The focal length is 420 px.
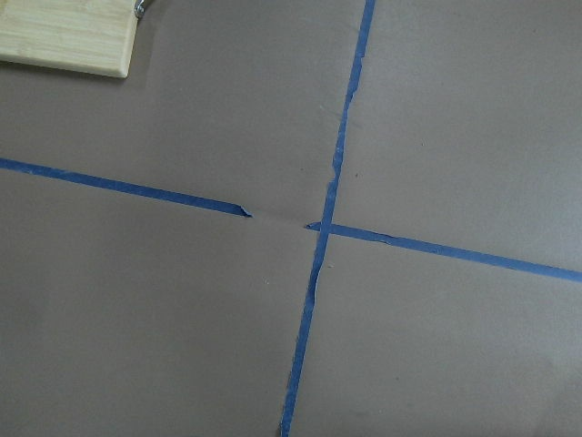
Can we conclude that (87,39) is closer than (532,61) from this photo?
Yes

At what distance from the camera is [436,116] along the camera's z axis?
0.427m

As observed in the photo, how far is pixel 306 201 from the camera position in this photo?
41.8 centimetres

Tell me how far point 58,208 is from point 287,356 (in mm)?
265

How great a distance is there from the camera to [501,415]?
411 millimetres

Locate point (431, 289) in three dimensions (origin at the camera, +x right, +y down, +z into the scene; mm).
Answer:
(138, 71, 417)

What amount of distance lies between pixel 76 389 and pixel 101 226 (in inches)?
6.16

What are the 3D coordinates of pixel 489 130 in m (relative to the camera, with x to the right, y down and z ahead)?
(0.201, -0.088, 0.428)

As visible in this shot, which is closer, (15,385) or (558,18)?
(15,385)

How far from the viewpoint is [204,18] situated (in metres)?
0.426

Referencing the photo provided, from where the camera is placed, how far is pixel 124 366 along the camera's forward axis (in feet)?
1.320

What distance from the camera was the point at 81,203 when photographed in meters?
0.411

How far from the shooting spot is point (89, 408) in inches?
15.71

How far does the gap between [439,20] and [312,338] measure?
0.348 metres

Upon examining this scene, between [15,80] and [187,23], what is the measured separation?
180 mm

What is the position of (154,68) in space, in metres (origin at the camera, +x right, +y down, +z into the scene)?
(-0.138, -0.149, 0.421)

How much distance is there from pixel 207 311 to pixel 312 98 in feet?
0.771

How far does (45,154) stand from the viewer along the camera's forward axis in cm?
41.2

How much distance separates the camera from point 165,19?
42.5 centimetres

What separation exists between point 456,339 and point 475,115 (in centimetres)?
22.6
